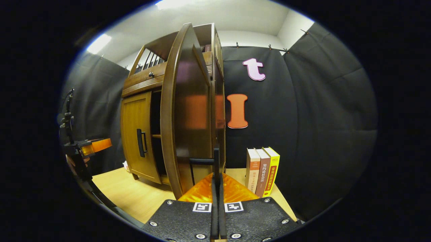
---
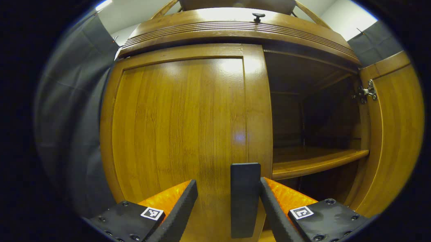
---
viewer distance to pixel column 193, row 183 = 5.2 inches
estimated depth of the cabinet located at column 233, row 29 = 6.6 inches
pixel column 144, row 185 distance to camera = 6.3 inches
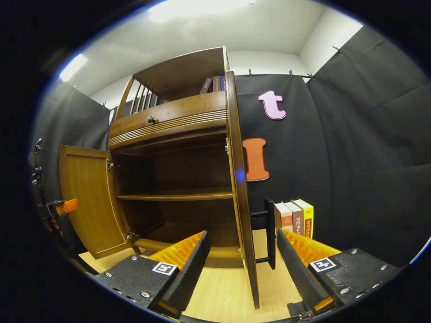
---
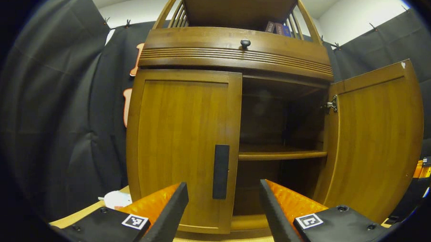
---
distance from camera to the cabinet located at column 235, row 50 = 13.9 inches
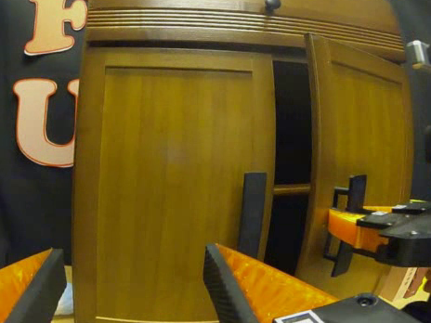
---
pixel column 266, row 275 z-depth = 5.0 inches
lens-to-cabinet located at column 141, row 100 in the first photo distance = 16.6 inches
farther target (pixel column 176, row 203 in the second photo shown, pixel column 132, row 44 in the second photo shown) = Pixel column 132, row 44 in the second photo shown
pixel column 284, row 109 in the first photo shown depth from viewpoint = 31.7 inches
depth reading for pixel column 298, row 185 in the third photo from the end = 33.8 inches
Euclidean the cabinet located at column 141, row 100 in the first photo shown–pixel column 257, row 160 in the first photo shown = 23.7 inches
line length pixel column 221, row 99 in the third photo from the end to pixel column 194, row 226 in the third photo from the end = 29.1 inches
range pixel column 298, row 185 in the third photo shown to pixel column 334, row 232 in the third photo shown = 21.4 inches
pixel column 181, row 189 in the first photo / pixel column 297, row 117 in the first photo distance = 40.6 inches
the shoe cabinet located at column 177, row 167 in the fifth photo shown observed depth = 16.0 inches
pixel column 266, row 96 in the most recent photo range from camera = 16.6 inches
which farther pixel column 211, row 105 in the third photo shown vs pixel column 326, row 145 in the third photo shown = Pixel column 326, row 145 in the third photo shown
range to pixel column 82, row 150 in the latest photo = 14.8 inches
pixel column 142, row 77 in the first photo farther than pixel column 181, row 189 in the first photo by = 12.3 inches
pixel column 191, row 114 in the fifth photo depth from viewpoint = 15.9 inches
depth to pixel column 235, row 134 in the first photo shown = 35.2 inches
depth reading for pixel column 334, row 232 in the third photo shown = 25.9 inches
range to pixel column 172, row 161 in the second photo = 6.3 inches
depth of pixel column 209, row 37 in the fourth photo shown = 14.1 inches
